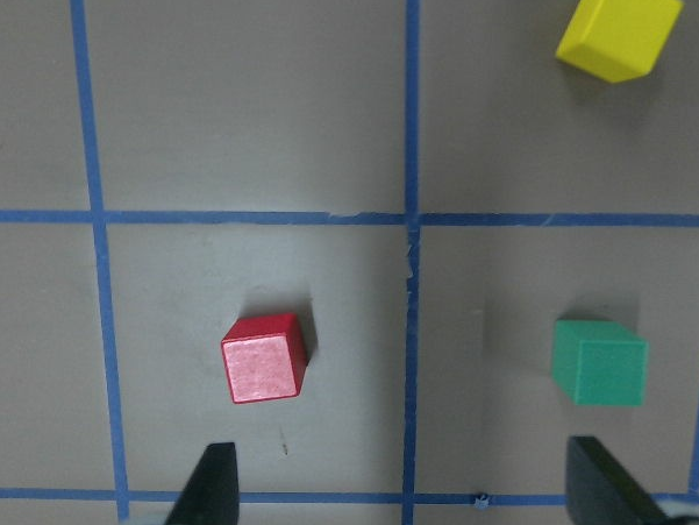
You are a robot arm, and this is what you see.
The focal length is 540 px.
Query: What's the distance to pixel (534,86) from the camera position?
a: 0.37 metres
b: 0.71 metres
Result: a
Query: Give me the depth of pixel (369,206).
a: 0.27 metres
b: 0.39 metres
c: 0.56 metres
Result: b
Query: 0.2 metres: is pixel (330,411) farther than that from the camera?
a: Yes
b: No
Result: a
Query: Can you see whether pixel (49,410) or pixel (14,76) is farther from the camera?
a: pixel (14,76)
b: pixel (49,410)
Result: b
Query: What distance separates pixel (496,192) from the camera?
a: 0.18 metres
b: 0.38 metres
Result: b
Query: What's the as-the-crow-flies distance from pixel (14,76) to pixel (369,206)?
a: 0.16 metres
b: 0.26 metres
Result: b
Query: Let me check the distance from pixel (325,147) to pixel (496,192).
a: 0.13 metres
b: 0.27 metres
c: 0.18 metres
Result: a
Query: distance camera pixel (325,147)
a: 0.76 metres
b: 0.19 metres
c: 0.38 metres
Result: c
